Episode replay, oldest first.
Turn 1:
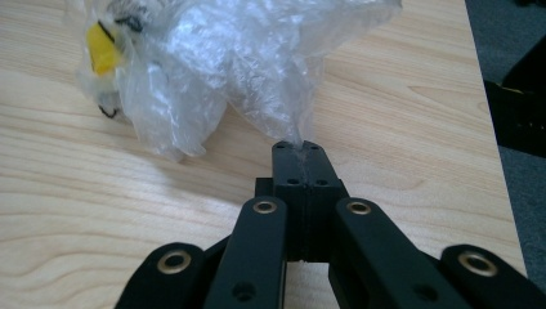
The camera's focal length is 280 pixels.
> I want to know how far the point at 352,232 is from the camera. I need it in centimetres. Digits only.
6.4
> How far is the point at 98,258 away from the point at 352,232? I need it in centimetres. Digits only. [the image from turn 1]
9.2
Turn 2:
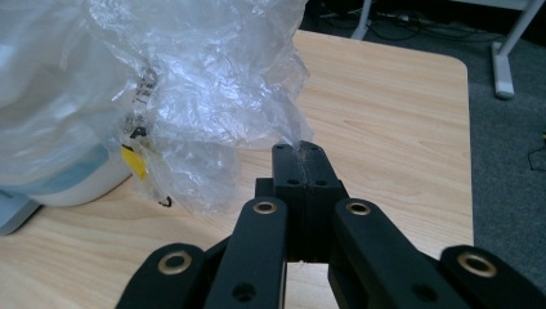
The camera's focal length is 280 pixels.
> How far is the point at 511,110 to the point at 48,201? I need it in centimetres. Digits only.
160.9
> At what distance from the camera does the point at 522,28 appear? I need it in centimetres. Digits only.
132.4
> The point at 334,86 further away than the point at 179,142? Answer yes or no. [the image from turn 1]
Yes
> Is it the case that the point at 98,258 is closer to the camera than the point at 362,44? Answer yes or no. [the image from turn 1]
Yes
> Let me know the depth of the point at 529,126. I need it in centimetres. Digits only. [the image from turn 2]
116.1
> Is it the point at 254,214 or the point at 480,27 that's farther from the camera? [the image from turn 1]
point at 480,27
